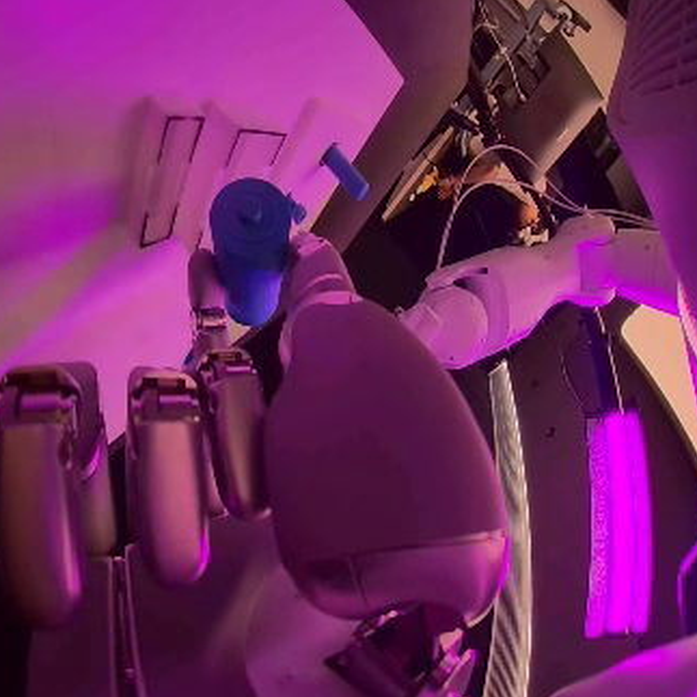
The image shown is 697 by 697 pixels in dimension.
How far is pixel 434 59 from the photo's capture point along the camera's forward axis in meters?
0.287

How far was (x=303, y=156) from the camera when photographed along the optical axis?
18.9cm

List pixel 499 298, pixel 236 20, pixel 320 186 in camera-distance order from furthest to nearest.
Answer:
1. pixel 499 298
2. pixel 320 186
3. pixel 236 20

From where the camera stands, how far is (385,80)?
8.79 inches

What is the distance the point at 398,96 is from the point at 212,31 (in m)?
0.268

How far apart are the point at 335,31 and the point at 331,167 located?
0.313 feet

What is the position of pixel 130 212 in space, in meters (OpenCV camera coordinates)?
(-0.090, -0.048, 0.094)

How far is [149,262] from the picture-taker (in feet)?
0.429

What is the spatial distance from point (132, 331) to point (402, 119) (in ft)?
1.264

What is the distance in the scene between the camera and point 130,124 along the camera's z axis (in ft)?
0.230

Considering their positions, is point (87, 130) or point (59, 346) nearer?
point (87, 130)

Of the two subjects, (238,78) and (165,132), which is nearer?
(165,132)

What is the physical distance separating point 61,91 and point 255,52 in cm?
8.2

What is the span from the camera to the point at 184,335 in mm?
245

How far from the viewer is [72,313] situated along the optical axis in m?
0.097

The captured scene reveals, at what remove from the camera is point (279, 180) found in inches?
7.29

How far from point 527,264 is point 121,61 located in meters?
0.476

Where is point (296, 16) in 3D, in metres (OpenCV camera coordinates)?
(-0.015, -0.121, 0.098)

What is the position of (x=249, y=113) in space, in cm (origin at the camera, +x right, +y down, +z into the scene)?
(-4.2, -9.0, 11.4)

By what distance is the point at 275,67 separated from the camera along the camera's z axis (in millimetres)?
112

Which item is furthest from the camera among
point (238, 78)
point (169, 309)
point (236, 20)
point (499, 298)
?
point (499, 298)

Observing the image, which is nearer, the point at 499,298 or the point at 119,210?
the point at 119,210

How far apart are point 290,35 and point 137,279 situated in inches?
5.18
